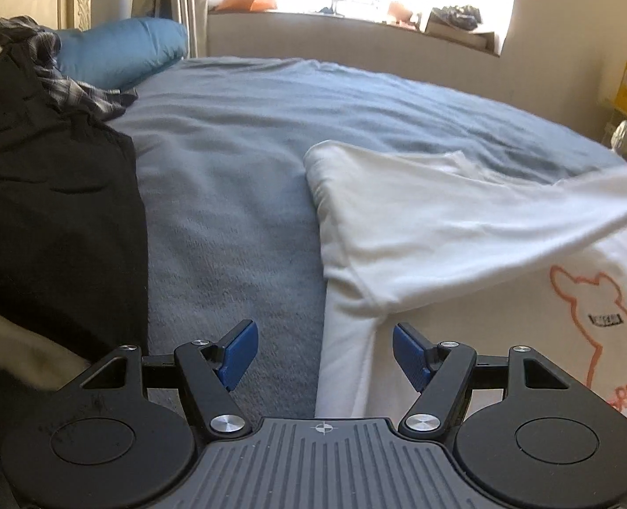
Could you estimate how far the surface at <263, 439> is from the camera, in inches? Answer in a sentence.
The camera is separated from the surface at <263, 439> by 2.3 in.

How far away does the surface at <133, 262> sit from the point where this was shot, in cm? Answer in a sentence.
The surface at <133, 262> is at a depth of 19.6 cm.

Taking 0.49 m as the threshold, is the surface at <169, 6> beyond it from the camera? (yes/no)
Yes

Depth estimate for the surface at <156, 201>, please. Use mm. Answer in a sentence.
The estimated depth of the surface at <156, 201> from the camera is 268 mm.

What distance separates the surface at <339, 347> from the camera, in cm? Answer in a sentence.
In this image, the depth of the surface at <339, 347> is roughly 16.1 cm.

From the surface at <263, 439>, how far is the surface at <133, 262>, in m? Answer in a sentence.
The 3D distance between the surface at <263, 439> and the surface at <133, 262> comes to 0.178 m.

